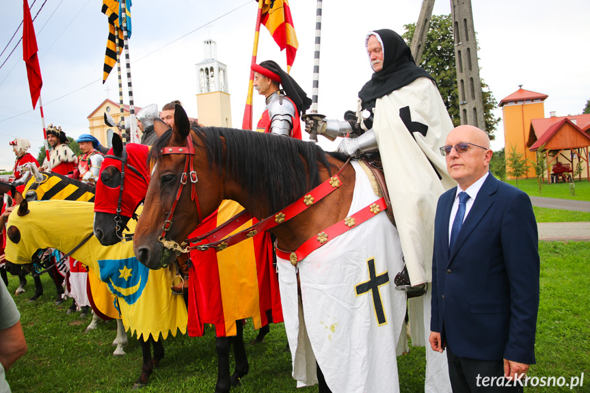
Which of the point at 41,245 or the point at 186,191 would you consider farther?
the point at 41,245

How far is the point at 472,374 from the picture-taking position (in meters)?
1.91

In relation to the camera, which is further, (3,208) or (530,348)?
(3,208)

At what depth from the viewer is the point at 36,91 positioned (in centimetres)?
847

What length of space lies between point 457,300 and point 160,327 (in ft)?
9.40

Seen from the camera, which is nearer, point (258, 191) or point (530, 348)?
point (530, 348)

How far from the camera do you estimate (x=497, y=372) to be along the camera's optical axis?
6.11ft

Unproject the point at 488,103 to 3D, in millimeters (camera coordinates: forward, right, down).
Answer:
(23109, 11836, -5688)

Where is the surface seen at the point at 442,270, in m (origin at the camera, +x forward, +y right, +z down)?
(2.07, 0.81, 0.41)

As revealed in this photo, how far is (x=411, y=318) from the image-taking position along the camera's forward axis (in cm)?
285

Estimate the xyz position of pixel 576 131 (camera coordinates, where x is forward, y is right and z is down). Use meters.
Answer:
(31.44, 23.44, -5.41)

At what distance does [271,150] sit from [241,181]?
0.27 meters

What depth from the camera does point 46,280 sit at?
920 centimetres

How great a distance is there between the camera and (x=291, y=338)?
258cm

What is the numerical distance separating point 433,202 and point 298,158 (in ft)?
3.03

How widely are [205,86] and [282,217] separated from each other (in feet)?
152

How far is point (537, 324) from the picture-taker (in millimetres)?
4625

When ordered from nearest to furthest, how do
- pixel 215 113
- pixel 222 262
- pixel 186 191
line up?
pixel 186 191
pixel 222 262
pixel 215 113

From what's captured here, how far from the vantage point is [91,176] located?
6.11m

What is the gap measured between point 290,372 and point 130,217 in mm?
2339

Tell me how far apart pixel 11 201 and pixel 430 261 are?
5237 mm

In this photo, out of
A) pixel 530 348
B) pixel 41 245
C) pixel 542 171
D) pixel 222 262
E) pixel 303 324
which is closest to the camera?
pixel 530 348

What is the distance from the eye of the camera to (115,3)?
7.59 meters
